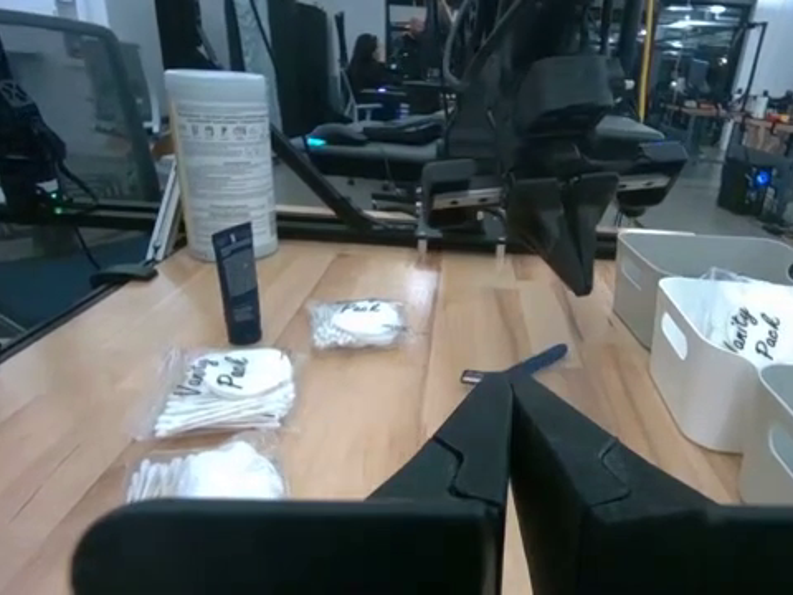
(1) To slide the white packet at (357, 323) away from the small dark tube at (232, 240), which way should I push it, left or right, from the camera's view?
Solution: Right.
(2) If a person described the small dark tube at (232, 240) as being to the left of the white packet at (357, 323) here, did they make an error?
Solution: No.
